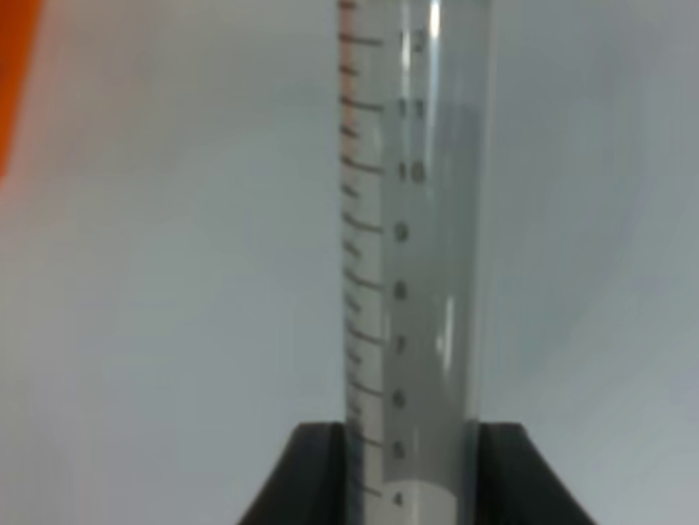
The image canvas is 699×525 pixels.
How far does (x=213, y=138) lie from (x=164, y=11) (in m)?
0.047

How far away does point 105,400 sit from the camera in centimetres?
33.0

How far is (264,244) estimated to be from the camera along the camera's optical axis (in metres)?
0.326

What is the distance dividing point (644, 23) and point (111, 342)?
0.705 ft

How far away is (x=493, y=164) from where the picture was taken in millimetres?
322

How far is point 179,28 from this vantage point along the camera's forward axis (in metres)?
0.326

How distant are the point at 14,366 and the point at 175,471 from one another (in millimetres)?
67

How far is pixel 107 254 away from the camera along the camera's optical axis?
329mm

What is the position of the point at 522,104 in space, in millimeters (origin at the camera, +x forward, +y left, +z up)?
(321, -60, 55)

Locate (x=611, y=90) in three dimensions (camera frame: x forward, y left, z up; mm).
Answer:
(319, -90, 59)

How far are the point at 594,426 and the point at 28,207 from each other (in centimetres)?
21.1

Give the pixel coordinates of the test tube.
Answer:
(412, 235)

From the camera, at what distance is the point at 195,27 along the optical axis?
326mm

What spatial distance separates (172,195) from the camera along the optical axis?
1.074 feet

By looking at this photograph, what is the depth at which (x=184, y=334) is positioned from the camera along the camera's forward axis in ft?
1.078
